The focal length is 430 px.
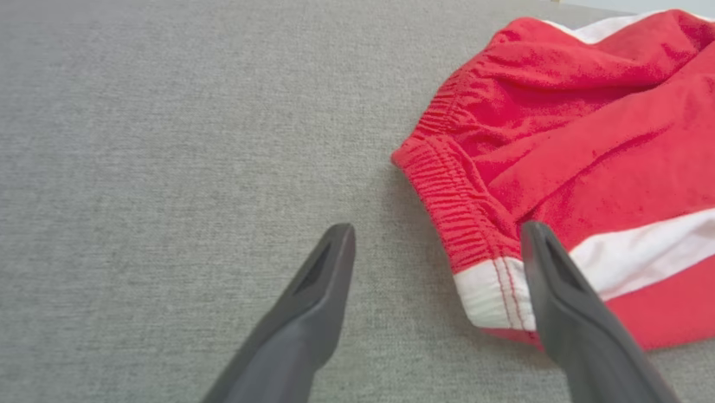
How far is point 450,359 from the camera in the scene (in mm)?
142

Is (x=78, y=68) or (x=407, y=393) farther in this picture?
(x=78, y=68)

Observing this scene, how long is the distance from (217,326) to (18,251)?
80 millimetres

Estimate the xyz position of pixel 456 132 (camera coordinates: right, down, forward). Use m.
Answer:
(0.044, -0.031, 0.186)

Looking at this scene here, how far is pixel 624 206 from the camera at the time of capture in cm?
15.0

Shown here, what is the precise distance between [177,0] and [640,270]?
0.305 metres

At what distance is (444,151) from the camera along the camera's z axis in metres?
0.152

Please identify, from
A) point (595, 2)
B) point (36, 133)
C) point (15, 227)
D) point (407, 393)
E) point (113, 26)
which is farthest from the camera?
point (595, 2)

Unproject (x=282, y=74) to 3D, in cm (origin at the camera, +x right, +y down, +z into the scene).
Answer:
(-3.9, -6.8, 23.5)

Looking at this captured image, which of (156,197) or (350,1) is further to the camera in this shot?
(350,1)

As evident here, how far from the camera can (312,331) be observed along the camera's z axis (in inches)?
3.31

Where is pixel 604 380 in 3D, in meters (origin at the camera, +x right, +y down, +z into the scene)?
(0.038, 0.028, 0.059)

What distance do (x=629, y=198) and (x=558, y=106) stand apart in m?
0.064

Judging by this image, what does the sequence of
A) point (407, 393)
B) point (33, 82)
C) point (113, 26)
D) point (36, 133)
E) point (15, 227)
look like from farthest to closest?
point (113, 26), point (33, 82), point (36, 133), point (15, 227), point (407, 393)

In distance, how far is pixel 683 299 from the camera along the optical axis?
0.464ft

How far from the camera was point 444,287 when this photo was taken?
0.518ft

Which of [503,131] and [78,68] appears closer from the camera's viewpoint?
[503,131]

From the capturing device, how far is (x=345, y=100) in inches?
8.79

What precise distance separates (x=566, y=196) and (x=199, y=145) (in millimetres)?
158

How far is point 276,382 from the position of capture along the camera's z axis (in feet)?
0.237

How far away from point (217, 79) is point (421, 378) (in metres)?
0.179

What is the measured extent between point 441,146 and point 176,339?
11.1cm

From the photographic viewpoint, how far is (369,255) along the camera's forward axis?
0.166 meters
